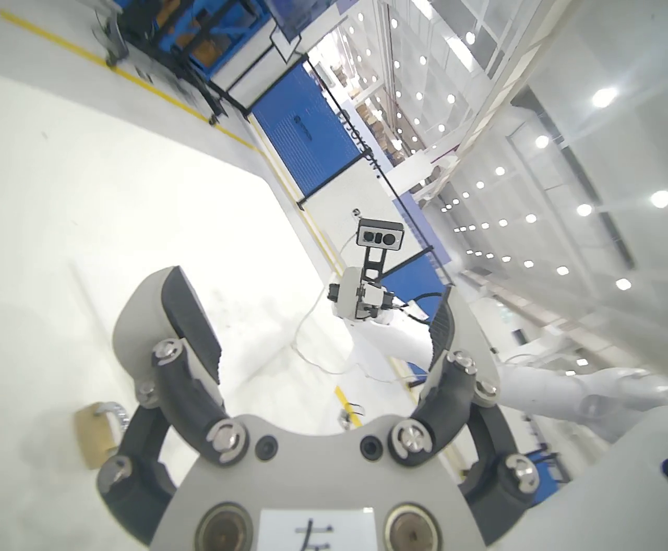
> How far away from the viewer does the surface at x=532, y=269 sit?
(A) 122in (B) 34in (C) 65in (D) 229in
D
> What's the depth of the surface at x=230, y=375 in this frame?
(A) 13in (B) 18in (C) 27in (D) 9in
A
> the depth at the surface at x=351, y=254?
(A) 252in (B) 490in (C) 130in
C
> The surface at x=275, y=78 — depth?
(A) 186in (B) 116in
B
